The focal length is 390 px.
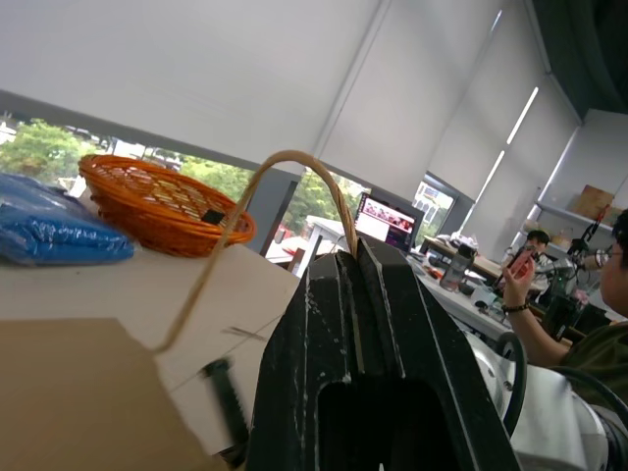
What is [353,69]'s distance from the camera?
1430 millimetres

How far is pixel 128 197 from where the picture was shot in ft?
1.591

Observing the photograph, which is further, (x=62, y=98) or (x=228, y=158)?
(x=228, y=158)

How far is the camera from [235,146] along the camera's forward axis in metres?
1.123

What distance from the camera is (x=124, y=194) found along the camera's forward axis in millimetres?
488

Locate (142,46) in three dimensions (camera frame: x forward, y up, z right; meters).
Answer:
(0.773, 0.382, -0.349)

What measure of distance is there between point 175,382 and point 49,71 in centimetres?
62.0

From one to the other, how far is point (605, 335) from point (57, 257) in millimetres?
1044

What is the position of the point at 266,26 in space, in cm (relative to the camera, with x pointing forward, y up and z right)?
(101.5, 55.1, -13.0)

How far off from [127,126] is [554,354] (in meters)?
1.124

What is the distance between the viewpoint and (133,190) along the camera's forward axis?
651 mm

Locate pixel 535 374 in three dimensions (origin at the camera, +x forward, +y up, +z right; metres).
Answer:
(0.249, -0.090, 0.142)

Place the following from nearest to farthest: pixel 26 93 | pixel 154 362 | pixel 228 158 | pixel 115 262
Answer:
pixel 154 362
pixel 115 262
pixel 26 93
pixel 228 158

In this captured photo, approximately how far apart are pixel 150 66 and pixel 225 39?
0.213 m

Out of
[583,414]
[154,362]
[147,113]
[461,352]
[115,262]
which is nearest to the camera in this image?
[461,352]

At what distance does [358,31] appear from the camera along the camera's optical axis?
4.484 feet

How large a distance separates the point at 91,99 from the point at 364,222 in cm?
118.9

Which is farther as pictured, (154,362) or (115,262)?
(115,262)

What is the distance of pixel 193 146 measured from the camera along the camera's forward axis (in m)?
0.999

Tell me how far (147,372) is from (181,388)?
0.102 ft

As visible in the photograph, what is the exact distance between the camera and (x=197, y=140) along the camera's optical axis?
997mm

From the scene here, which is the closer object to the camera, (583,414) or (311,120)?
(583,414)

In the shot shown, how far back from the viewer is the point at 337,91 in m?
1.426
